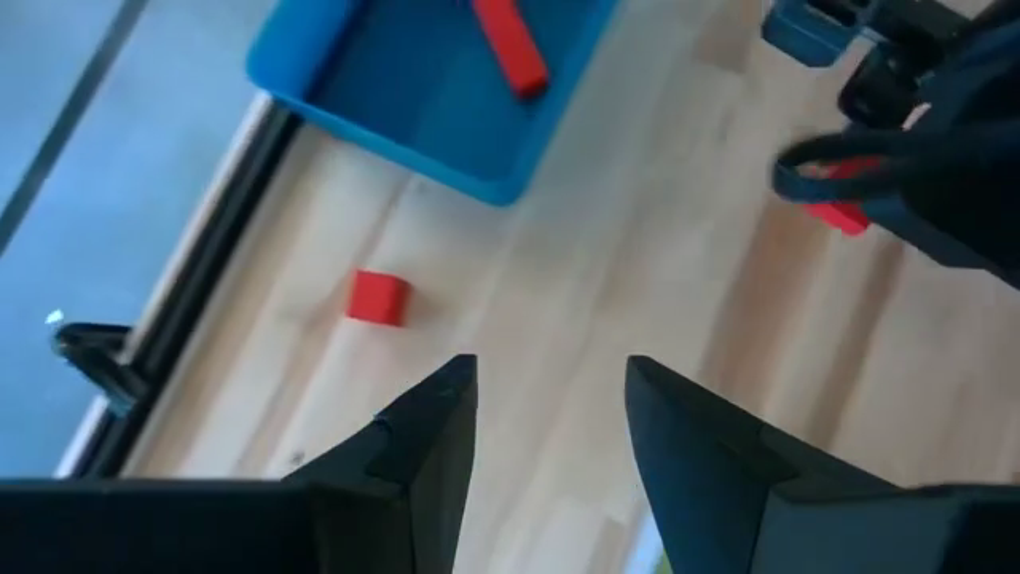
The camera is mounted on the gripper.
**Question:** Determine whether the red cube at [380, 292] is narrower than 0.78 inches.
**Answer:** no

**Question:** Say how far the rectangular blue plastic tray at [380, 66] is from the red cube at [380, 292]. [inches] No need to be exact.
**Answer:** 7

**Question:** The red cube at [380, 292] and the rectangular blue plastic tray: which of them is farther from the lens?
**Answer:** rectangular blue plastic tray

